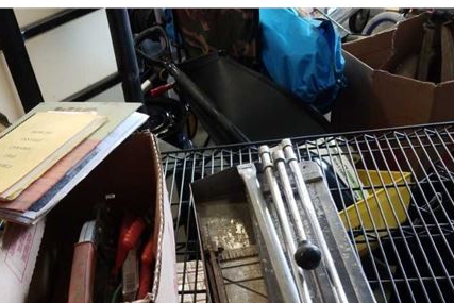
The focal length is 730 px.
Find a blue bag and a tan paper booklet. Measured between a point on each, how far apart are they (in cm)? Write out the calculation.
Blue bag: at (302, 55), depth: about 173.4 cm
Tan paper booklet: at (22, 155), depth: about 96.9 cm
Gap across the image: about 59.7 cm
Depth gap = 173.4 - 96.9 = 76.5 cm
Distance = sqrt(gap across the image^2 + depth gap^2) = sqrt(59.7^2 + 76.5^2) = 97.0 cm
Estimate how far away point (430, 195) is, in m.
1.337
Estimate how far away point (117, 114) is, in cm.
104.2
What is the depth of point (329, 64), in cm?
174.1
